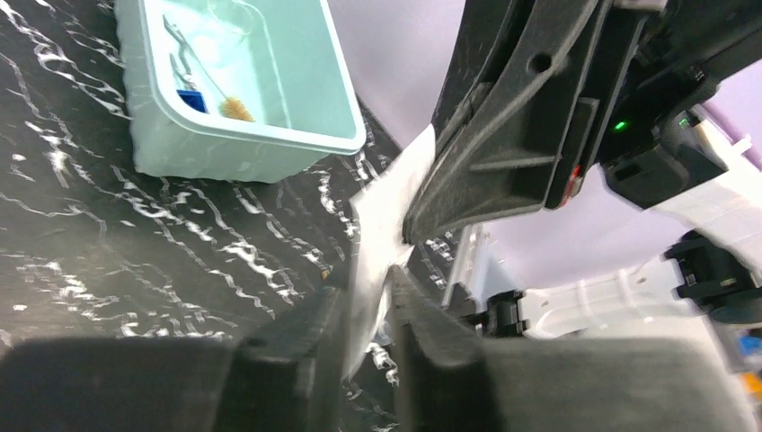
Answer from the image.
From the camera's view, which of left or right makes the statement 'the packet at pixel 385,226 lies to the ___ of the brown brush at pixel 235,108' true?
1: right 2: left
1: right
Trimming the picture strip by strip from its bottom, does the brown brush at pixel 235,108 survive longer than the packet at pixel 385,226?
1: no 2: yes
2: yes
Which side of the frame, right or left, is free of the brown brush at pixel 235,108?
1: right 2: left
1: right
